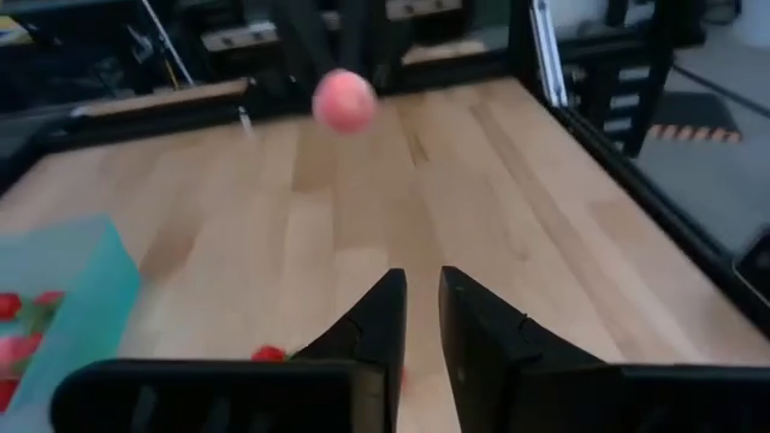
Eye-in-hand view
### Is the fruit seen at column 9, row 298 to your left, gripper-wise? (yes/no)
yes

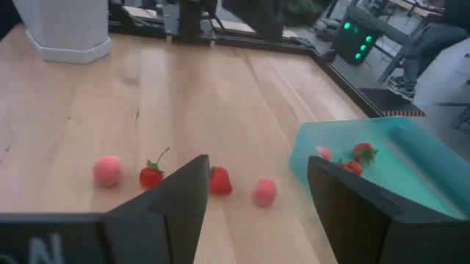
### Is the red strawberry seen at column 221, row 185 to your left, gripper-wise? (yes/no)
yes

